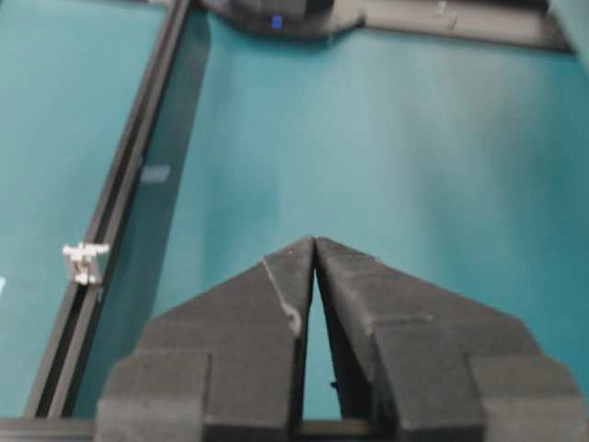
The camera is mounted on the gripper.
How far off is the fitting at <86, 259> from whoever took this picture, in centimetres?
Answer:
35.0 centimetres
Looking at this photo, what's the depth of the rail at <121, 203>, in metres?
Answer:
0.420 metres
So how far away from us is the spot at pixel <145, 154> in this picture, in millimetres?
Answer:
482 millimetres
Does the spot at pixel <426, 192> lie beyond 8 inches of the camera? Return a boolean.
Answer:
true
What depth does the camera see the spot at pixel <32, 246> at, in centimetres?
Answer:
42.9 centimetres
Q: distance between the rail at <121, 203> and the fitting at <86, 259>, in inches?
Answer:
3.1 inches
